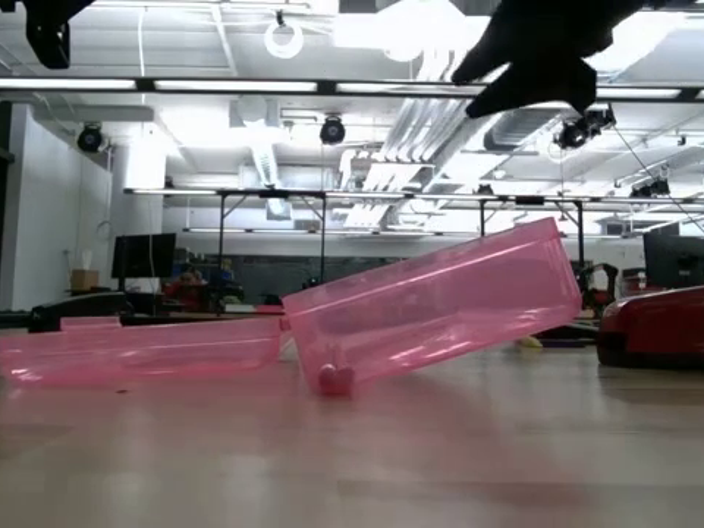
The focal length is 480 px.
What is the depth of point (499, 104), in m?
0.38
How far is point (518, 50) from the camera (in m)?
0.33
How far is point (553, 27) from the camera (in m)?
0.31
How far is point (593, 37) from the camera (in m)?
0.35
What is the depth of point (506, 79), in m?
0.39
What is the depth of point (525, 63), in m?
0.39
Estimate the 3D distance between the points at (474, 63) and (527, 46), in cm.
3.6
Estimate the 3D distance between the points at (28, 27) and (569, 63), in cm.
47.0
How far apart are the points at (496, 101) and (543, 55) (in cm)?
5.3
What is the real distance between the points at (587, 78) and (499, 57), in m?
0.11
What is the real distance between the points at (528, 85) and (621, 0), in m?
0.08
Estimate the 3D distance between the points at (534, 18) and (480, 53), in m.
0.04
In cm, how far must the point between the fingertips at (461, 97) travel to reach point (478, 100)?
2.4
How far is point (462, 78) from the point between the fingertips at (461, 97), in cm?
2.7
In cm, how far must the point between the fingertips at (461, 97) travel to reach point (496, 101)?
3.2
